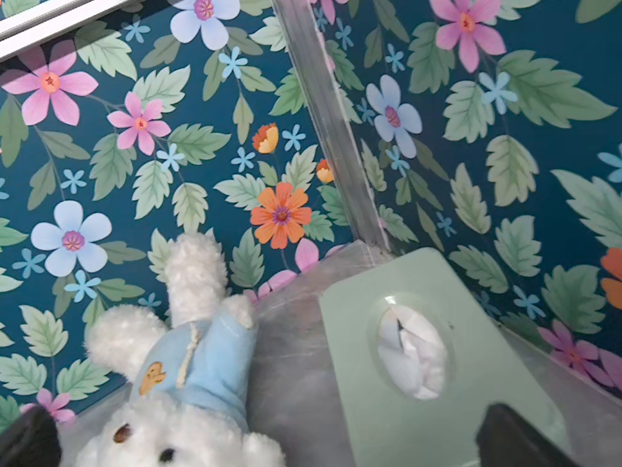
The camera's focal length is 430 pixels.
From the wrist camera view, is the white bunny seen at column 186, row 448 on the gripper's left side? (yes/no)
Yes.
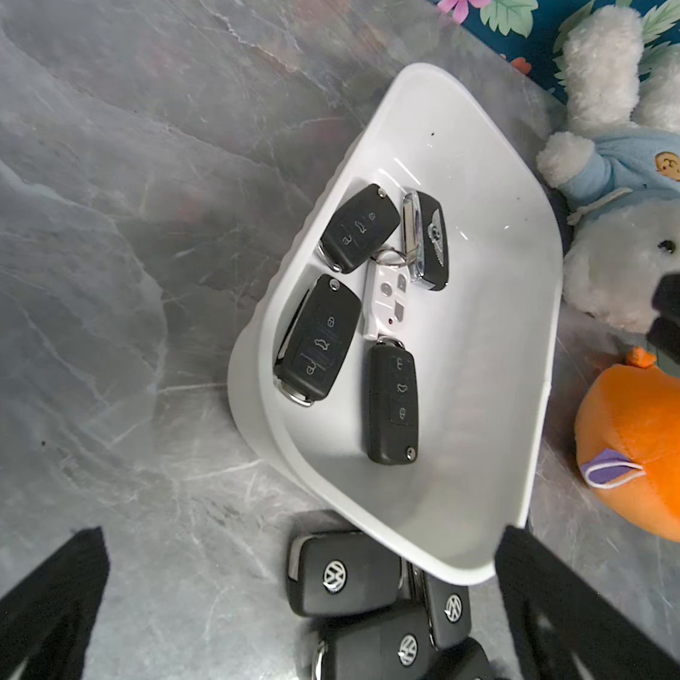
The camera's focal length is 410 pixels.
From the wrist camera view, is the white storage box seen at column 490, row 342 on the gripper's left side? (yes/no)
No.
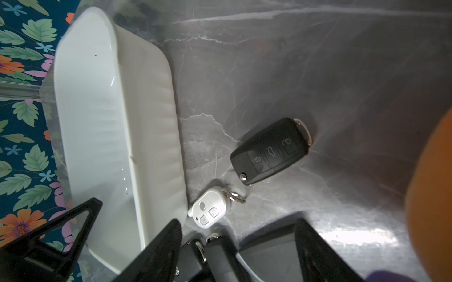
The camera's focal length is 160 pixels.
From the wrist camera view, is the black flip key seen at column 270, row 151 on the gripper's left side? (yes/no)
No.
